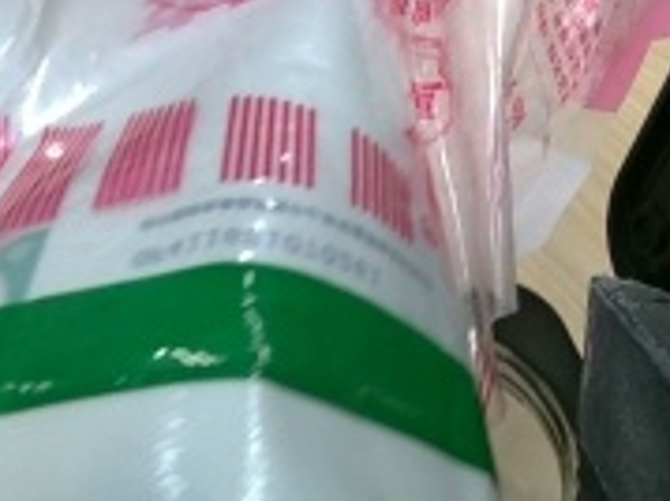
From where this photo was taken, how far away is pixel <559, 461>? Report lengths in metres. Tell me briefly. The depth of pixel <559, 461> is 0.146 metres.
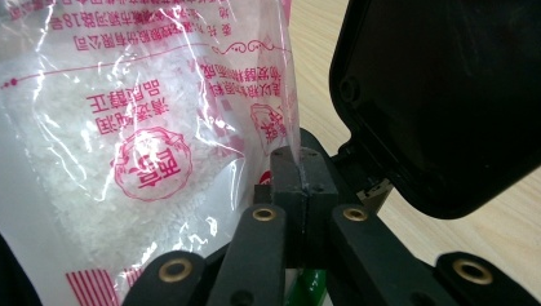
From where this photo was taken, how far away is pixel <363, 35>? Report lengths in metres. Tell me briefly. The depth of pixel <363, 35> is 0.095 metres.
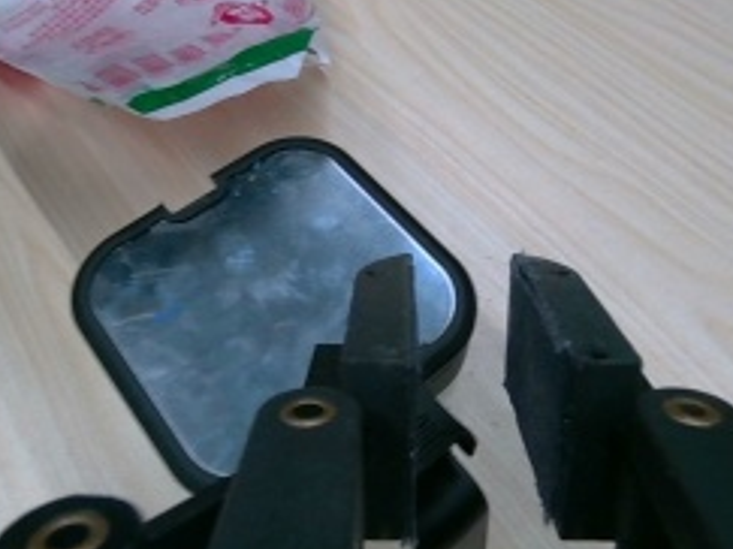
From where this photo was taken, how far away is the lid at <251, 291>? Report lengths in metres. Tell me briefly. The depth of the lid at <251, 291> is 0.151 metres.
